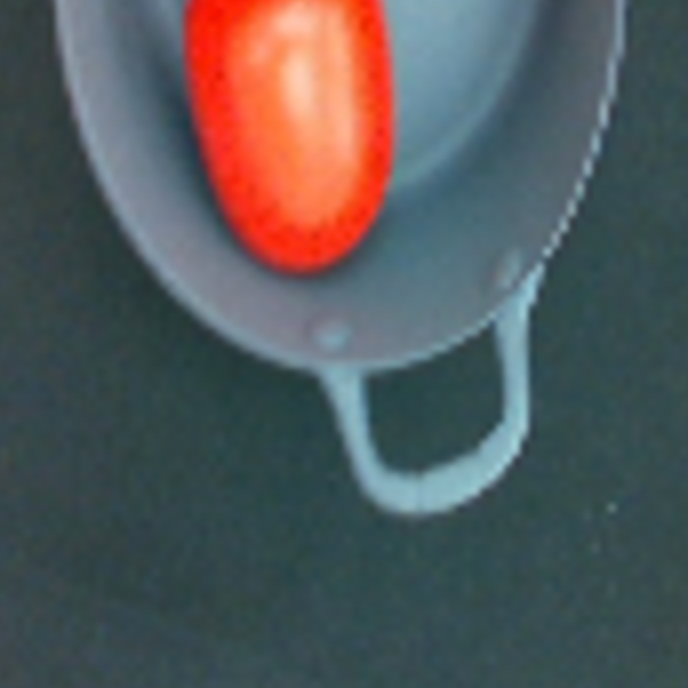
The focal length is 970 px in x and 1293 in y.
> the depth at the grey two-handled pot at (x=484, y=164)?
a: 17 centimetres b: 24 centimetres
b: 24 centimetres
> the depth at the surface at (x=20, y=676)?
a: 15 centimetres b: 31 centimetres
b: 31 centimetres
> the depth at the surface at (x=12, y=572)?
a: 7 centimetres b: 14 centimetres c: 60 centimetres d: 29 centimetres
d: 29 centimetres
> the depth at the surface at (x=628, y=300)?
a: 17 centimetres b: 26 centimetres
b: 26 centimetres
> the depth at the surface at (x=492, y=580)?
a: 29 centimetres b: 15 centimetres
a: 29 centimetres
